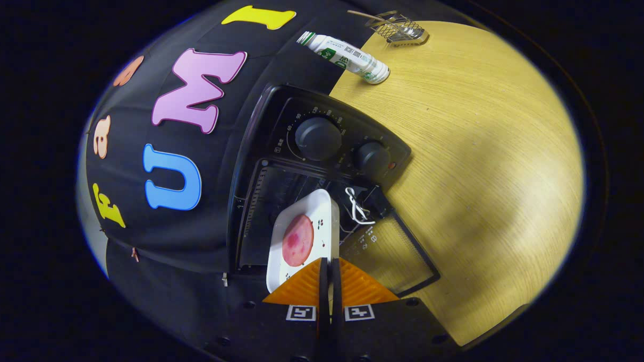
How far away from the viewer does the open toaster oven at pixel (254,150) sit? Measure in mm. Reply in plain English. From where the picture was taken, the open toaster oven at pixel (254,150) is about 129 mm away.
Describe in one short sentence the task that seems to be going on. The gripper seems to be moving a white dish with a round pink item into or out of a toaster oven.
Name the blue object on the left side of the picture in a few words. A blue letter U
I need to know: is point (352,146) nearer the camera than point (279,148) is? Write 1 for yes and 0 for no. 0
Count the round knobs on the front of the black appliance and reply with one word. Two
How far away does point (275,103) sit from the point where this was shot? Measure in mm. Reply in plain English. From the viewpoint of this photo, point (275,103) is 112 mm away.
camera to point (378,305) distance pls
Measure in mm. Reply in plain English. In camera coordinates, point (378,305) has a depth of 58 mm.
